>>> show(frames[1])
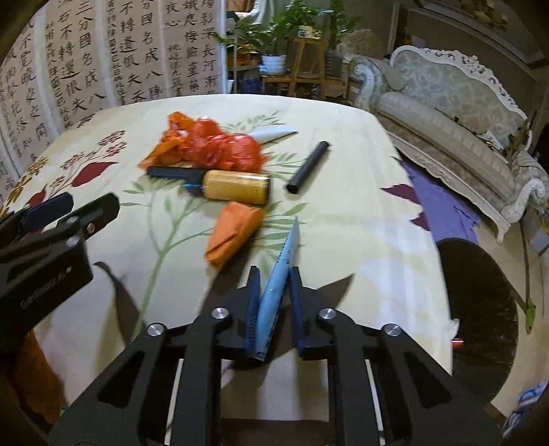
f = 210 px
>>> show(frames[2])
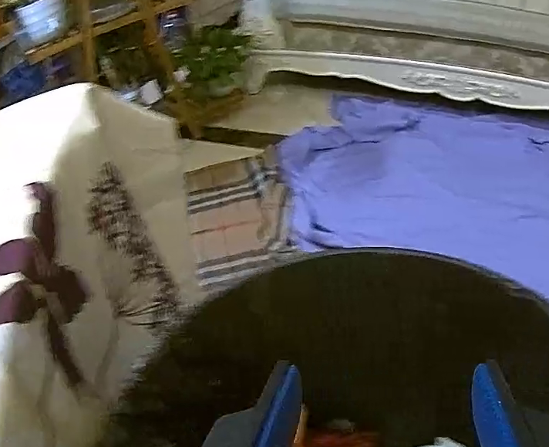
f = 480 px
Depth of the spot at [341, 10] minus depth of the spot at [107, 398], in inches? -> Roughly 46.1 inches.
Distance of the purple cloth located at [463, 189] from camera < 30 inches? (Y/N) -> N.
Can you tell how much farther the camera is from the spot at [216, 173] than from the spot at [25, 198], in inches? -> Roughly 45.5 inches.
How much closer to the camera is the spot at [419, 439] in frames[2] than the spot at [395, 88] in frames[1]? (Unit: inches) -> 40.4 inches.
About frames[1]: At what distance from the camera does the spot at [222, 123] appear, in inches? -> Roughly 10.9 inches.
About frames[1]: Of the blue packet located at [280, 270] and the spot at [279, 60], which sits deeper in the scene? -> The spot at [279, 60].
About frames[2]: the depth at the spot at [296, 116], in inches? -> Roughly 64.1 inches.
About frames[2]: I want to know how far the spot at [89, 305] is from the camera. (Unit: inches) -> Roughly 12.2 inches.
